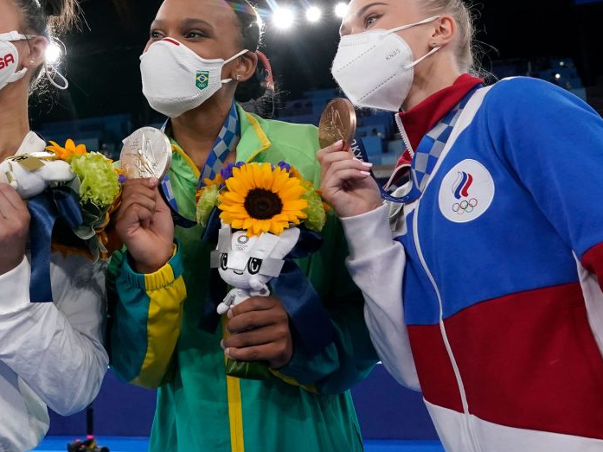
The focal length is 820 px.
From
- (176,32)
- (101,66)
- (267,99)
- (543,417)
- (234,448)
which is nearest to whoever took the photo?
(543,417)

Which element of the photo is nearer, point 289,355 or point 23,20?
point 289,355

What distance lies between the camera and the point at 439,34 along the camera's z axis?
78.0 inches

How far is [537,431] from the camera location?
60.3 inches

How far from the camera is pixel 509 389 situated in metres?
1.56

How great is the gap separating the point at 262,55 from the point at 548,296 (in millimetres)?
1162

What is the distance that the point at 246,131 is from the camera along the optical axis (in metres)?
2.16

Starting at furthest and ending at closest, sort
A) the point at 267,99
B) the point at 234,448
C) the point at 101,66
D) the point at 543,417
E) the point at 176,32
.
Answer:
the point at 101,66 → the point at 267,99 → the point at 176,32 → the point at 234,448 → the point at 543,417

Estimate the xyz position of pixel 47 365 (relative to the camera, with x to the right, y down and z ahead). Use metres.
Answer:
(-0.52, 0.29, 1.65)

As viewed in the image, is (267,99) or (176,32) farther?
(267,99)

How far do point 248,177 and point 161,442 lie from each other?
0.67 meters

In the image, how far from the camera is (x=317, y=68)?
24.3 m

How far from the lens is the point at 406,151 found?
1.99 metres

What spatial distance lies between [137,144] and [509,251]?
933 mm

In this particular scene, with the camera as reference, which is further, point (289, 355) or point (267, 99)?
point (267, 99)

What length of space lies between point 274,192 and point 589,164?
581 millimetres

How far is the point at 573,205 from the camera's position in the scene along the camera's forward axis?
1.50 meters

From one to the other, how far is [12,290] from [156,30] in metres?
0.96

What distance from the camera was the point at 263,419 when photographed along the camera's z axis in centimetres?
183

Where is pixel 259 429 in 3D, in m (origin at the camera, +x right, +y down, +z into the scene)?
(-0.10, 0.44, 1.82)

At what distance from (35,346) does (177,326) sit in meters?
0.32

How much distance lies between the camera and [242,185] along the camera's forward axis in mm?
1746

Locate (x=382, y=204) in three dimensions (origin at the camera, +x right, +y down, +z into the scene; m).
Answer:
(0.16, -0.05, 1.80)
